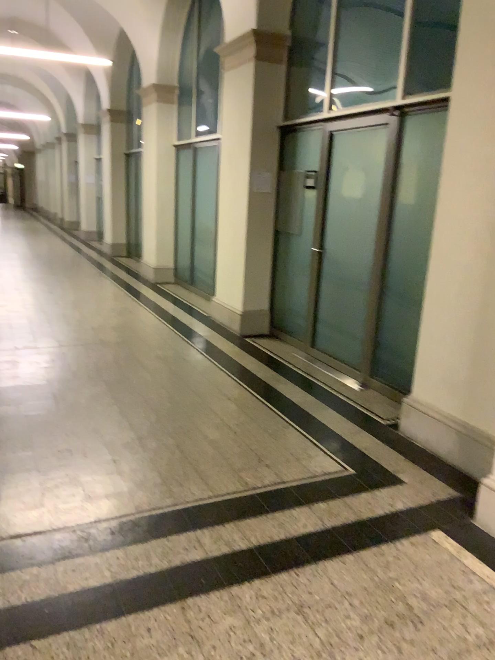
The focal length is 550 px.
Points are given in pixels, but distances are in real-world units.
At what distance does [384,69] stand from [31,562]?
3930mm

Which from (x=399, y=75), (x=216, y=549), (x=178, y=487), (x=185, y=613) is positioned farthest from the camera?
(x=399, y=75)

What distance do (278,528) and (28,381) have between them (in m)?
2.59

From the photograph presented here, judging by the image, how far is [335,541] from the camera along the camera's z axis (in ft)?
8.14

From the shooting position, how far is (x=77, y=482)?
2.90m

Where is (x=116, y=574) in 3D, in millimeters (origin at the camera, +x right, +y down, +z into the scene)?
(-526, 1016, 2223)

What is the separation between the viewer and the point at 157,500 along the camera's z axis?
2770mm

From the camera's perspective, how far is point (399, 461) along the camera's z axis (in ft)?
10.8

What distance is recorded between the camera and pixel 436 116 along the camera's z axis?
3732 mm

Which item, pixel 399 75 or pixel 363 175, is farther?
pixel 363 175

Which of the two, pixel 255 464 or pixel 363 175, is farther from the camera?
pixel 363 175

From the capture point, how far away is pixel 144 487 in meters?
2.89

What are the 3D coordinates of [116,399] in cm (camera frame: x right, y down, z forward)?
(-96, 57, 408)

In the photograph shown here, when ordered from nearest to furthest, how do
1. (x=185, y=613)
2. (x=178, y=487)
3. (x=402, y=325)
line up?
(x=185, y=613) → (x=178, y=487) → (x=402, y=325)

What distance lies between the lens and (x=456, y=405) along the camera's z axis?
326 cm

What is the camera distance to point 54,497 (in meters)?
2.75

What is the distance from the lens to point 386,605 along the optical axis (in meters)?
2.10

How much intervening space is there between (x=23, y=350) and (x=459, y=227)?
380 centimetres

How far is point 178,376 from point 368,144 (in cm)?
245

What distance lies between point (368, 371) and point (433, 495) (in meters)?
1.73

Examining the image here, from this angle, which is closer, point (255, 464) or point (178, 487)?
point (178, 487)

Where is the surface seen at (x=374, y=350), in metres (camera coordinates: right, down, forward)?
(1.04, 0.23, 4.49)

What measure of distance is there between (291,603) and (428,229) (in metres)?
2.71
